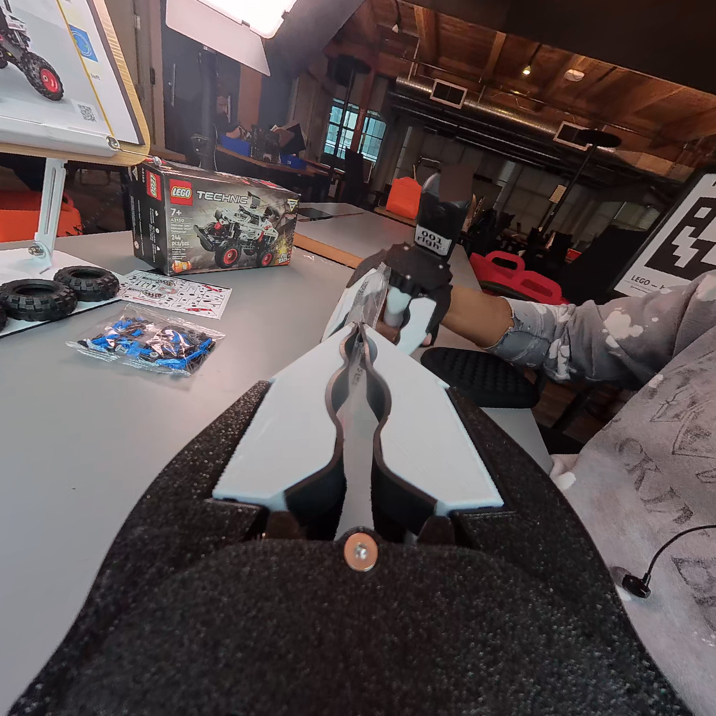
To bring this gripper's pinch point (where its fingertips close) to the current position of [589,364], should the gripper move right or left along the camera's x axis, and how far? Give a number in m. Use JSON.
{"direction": "right", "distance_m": 0.343}

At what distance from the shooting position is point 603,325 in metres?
0.424

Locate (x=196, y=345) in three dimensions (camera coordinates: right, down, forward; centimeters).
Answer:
(-17.7, -1.4, 33.0)

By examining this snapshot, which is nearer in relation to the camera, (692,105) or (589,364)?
(589,364)

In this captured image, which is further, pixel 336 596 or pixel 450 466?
pixel 450 466

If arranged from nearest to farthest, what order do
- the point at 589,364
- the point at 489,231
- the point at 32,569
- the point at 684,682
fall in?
the point at 32,569 → the point at 684,682 → the point at 589,364 → the point at 489,231

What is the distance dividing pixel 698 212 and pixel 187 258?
99.3 centimetres

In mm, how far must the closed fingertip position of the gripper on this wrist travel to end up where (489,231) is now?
3971

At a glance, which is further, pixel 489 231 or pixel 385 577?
pixel 489 231

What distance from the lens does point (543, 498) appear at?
6.4 centimetres

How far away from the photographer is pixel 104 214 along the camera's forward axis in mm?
2404

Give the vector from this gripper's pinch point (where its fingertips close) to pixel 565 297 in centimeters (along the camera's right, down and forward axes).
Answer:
(80.2, -22.1, 100.8)

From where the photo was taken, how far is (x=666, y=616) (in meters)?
0.198

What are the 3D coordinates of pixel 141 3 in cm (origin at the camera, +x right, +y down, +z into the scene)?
(-240.4, -394.1, 333.6)

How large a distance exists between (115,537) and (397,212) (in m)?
3.002

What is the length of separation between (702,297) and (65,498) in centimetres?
59.3

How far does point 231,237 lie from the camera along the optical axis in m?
0.502

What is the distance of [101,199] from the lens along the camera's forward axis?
2.635m

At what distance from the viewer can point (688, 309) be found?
338mm

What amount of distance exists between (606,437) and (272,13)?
2.833 ft

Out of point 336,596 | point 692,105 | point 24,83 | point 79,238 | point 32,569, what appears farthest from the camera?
point 692,105

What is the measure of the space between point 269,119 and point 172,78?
4.020ft

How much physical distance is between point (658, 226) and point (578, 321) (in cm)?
49.0

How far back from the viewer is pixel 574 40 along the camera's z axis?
266.4cm

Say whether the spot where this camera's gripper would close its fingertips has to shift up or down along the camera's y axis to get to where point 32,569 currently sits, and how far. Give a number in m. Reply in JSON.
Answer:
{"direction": "down", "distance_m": 0.123}

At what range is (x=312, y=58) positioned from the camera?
566mm

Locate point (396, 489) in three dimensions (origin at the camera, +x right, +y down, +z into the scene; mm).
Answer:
(9, 30, 69)
